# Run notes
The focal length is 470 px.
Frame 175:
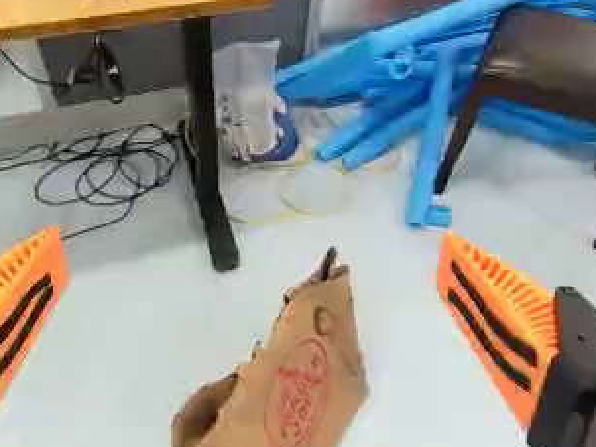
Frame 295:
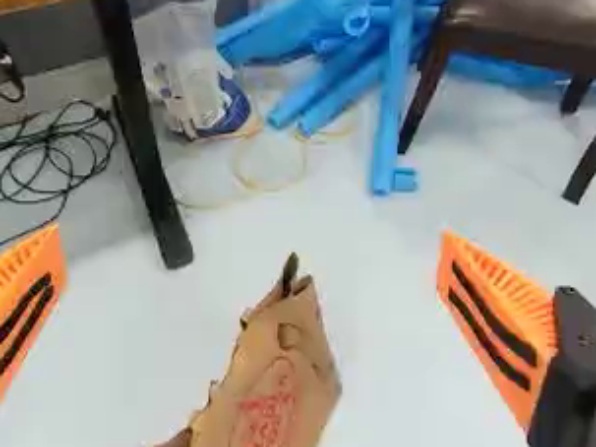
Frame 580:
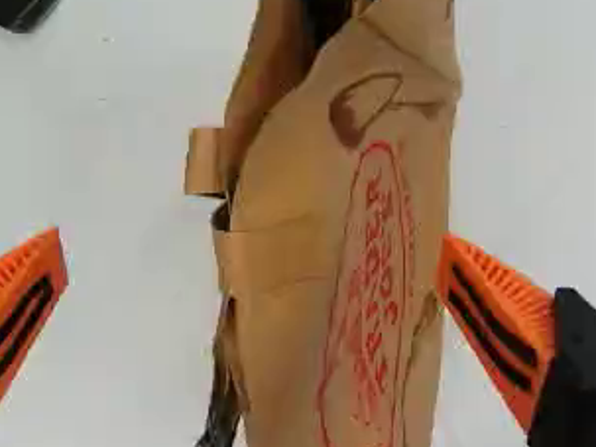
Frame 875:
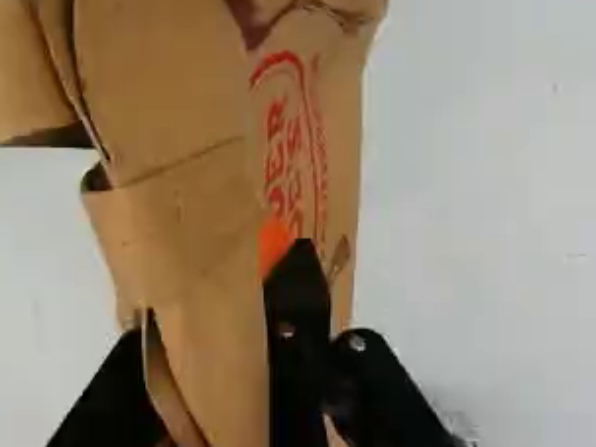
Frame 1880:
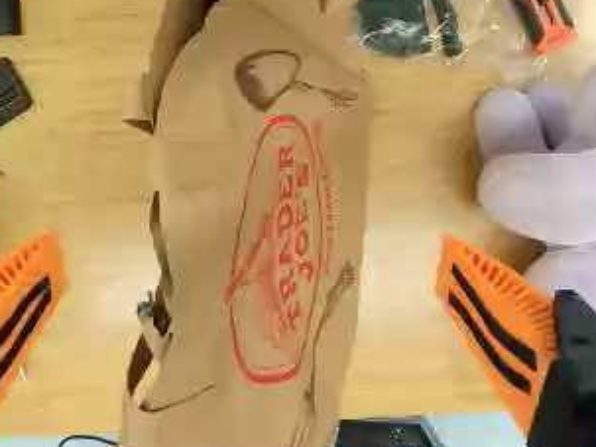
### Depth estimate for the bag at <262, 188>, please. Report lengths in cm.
about 30.4 cm

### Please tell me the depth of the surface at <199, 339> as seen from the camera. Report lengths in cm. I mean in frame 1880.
about 24.0 cm

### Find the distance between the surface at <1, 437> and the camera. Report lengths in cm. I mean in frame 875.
about 80.1 cm

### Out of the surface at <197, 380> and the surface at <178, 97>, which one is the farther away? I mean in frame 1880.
the surface at <197, 380>

